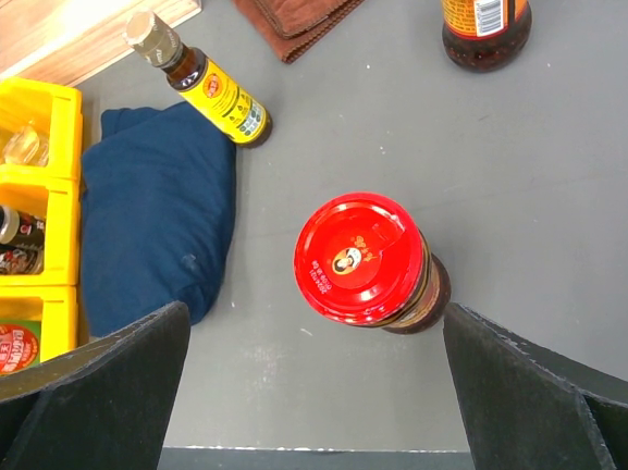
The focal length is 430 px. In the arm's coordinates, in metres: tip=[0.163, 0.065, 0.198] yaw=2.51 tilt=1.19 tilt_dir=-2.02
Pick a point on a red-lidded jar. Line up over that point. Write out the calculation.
Red-lidded jar: pixel (368, 271)
Spot straight below the gripper: (368, 329)
Error right in the image ≈ 0.003 m
Error up in the image ≈ 0.026 m
Image right, in the arm's axes = (cos(yaw), sin(yaw)) = (cos(2.51), sin(2.51)) = (-0.807, 0.590)
Image up, in the arm's axes = (-sin(yaw), cos(yaw)) = (-0.590, -0.807)
Move = error right × image right + error up × image up = 0.003 × (-0.807, 0.590) + 0.026 × (-0.590, -0.807) = (-0.018, -0.019) m
Goal = tip + move = (0.163, 0.065) + (-0.018, -0.019) = (0.145, 0.046) m
Distance to move = √((-0.018)² + (-0.019)²) = 0.026 m
Lined up before the move (within 0.02 m)? 0.026 ≥ 0.02, so no
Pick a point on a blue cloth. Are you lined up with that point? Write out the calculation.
Blue cloth: pixel (158, 201)
Spot straight below the gripper: (368, 329)
Error right in the image ≈ -0.223 m
Error up in the image ≈ 0.132 m
Image right, in the arm's axes = (cos(yaw), sin(yaw)) = (cos(2.51), sin(2.51)) = (-0.807, 0.590)
Image up, in the arm's axes = (-sin(yaw), cos(yaw)) = (-0.590, -0.807)
Move = error right × image right + error up × image up = -0.223 × (-0.807, 0.590) + 0.132 × (-0.590, -0.807) = (0.102, -0.238) m
Goal = tip + move = (0.163, 0.065) + (0.102, -0.238) = (0.265, -0.173) m
Distance to move = √(0.102² + (-0.238)²) = 0.259 m
Lined up (within 0.02 m)? 0.259 ≥ 0.02, so no
